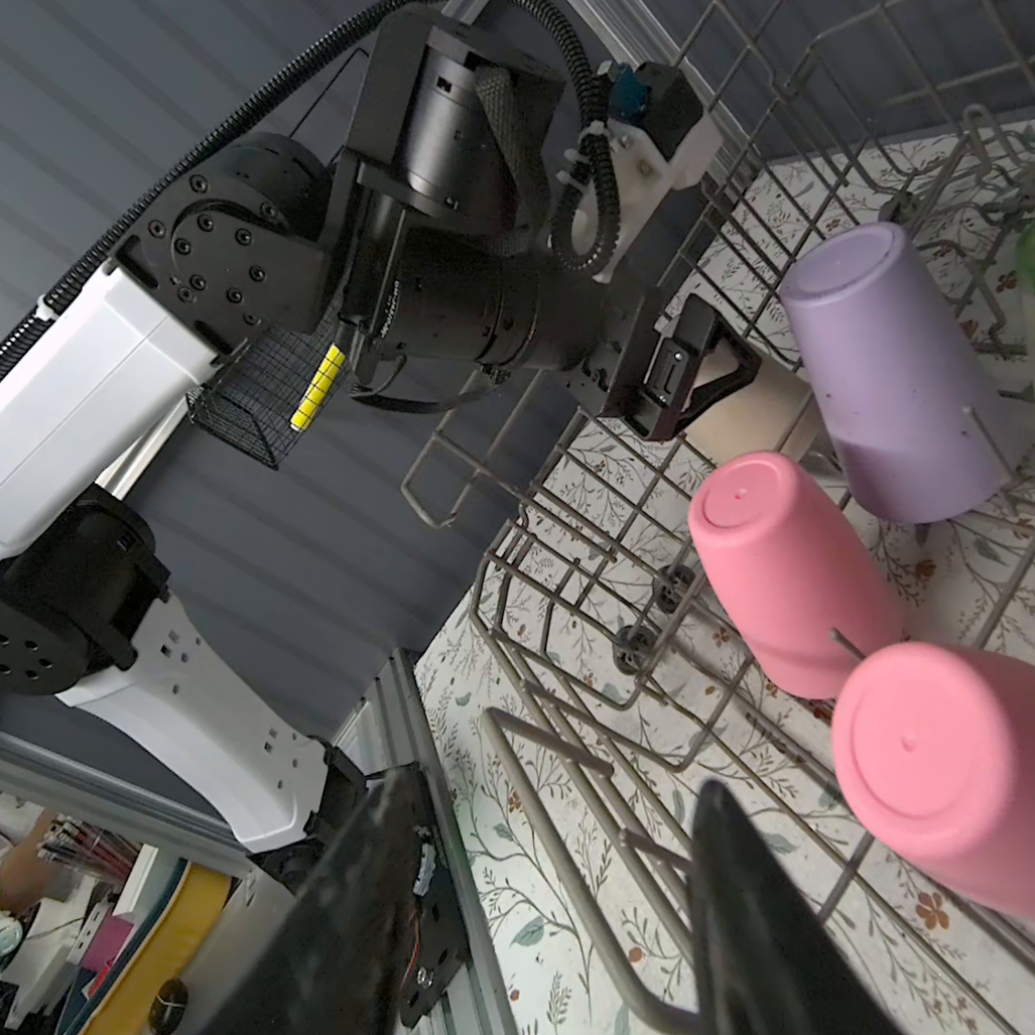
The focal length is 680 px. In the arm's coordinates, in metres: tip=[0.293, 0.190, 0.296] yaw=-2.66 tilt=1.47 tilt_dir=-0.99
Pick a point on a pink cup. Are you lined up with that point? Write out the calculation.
Pink cup: pixel (1018, 785)
Going straight down, the gripper lands: right of the image
Gap right in the image: about 0.032 m (measured parallel to the ground, though from here the point appears left of the landing spot)
Gap up in the image: about 0.050 m
Image right, in the arm's axes = (cos(yaw), sin(yaw)) = (cos(-2.66), sin(-2.66)) = (-0.886, -0.463)
Image up, in the arm's axes = (-sin(yaw), cos(yaw)) = (0.463, -0.886)
Move = gap right * image right + gap up * image up = 0.032 * (-0.886, -0.463) + 0.050 * (0.463, -0.886) = (-0.005, -0.059) m
New position = tip + move = (0.293, 0.190) + (-0.005, -0.059) = (0.288, 0.131) m
Length of the move = sqrt((-0.005)^2 + (-0.059)^2) = 0.059 m
Lined up (within 0.02 m)? 0.059 >= 0.02, so no
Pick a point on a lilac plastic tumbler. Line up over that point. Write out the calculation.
Lilac plastic tumbler: pixel (910, 403)
Going straight down, the gripper lands: right of the image
Gap right in the image: about 0.065 m (measured parallel to the ground, though from here the point appears left of the landing spot)
Gap up in the image: about 0.215 m
Image right, in the arm's axes = (cos(yaw), sin(yaw)) = (cos(-2.66), sin(-2.66)) = (-0.886, -0.463)
Image up, in the arm's axes = (-sin(yaw), cos(yaw)) = (0.463, -0.886)
Move = gap right * image right + gap up * image up = 0.065 * (-0.886, -0.463) + 0.215 * (0.463, -0.886) = (0.042, -0.221) m
New position = tip + move = (0.293, 0.190) + (0.042, -0.221) = (0.335, -0.031) m
Length of the move = sqrt(0.042^2 + (-0.221)^2) = 0.225 m
Lined up to begin with (within 0.02 m)? 0.225 >= 0.02, so no
